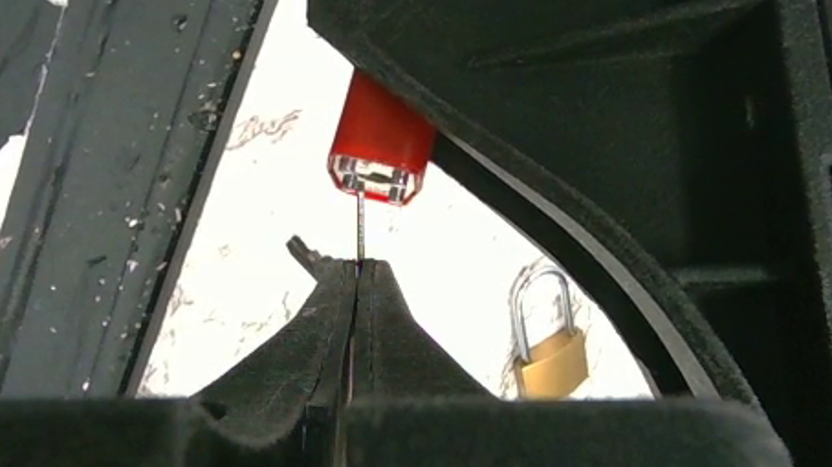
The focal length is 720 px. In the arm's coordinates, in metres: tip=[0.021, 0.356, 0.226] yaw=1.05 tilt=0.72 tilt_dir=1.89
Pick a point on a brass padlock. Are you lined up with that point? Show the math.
Brass padlock: pixel (552, 367)
Where the gripper would land if it went straight down: (135, 79)
Gap right in the image ≈ 0.253 m
Gap up in the image ≈ -0.233 m
Image right, in the arm's axes = (cos(yaw), sin(yaw)) = (cos(1.05), sin(1.05)) = (0.498, 0.867)
Image up, in the arm's axes = (-sin(yaw), cos(yaw)) = (-0.867, 0.498)
Move = gap right * image right + gap up * image up = 0.253 * (0.498, 0.867) + (-0.233) * (-0.867, 0.498) = (0.328, 0.103) m
Goal = tip + move = (0.021, 0.356) + (0.328, 0.103) = (0.349, 0.459) m
Distance to move = sqrt(0.328^2 + 0.103^2) = 0.344 m
Lined up (within 0.02 m)? 0.344 >= 0.02, so no
